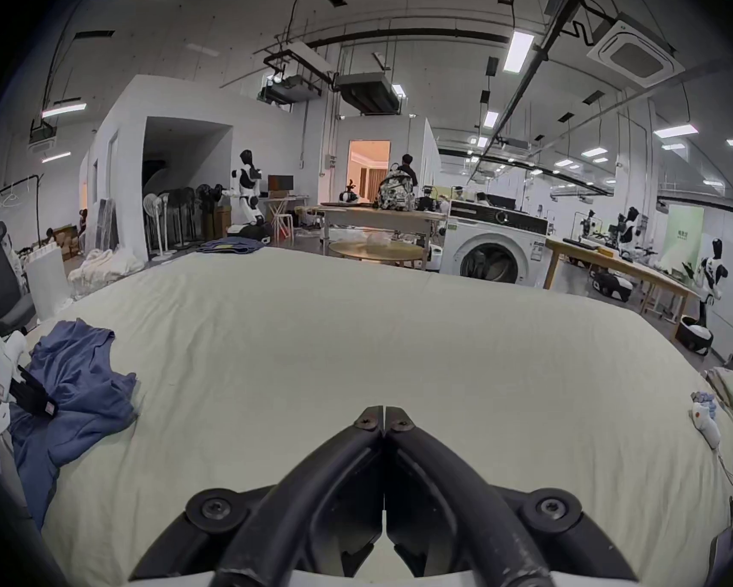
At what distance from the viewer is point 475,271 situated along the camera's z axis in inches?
55.17

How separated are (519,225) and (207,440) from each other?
1474mm

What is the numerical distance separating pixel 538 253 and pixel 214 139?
5.925m

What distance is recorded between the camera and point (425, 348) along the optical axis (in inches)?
16.54

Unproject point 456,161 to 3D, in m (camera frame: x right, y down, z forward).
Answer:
(2.989, -4.522, 7.155)

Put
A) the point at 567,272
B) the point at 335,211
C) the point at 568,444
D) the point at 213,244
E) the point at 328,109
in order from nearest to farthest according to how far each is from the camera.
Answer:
the point at 568,444 < the point at 213,244 < the point at 335,211 < the point at 567,272 < the point at 328,109

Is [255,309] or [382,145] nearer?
[255,309]

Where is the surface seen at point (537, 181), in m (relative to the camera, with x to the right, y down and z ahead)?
(5.397, -3.664, 5.997)

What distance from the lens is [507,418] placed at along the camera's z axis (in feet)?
0.873

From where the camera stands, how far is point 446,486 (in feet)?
0.209

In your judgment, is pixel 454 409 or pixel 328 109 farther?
pixel 328 109

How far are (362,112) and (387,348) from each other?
6690mm

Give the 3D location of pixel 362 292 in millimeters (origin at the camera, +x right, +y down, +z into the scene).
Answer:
(-10, -3, 642)

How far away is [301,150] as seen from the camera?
214.92 inches

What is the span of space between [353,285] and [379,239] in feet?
4.258

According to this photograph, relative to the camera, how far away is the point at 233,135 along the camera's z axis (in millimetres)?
3797

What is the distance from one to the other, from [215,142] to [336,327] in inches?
225.64

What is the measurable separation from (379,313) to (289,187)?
5702 millimetres

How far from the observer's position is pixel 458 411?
0.936 feet

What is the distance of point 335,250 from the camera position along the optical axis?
1.714 metres

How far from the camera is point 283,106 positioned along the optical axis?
5.002 m

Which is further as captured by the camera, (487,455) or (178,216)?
(178,216)

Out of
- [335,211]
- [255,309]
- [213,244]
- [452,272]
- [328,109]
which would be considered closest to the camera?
[255,309]
